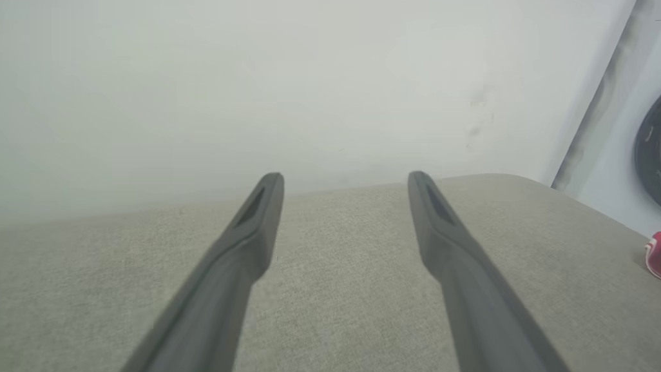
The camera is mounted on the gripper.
the spot at (122, 46) depth from viewpoint: 421 mm
the white wall near (268, 66) camera depth: 506 mm
the spot at (10, 259) or the spot at (486, 15) farther away: the spot at (486, 15)
closest to lens, the spot at (361, 22) or the spot at (336, 332): the spot at (336, 332)
distance the white wall near (268, 66) to the spot at (336, 332): 414 mm
lens-to-spot at (337, 351) distance: 223 mm
the spot at (73, 286) depth from viewpoint: 254 mm
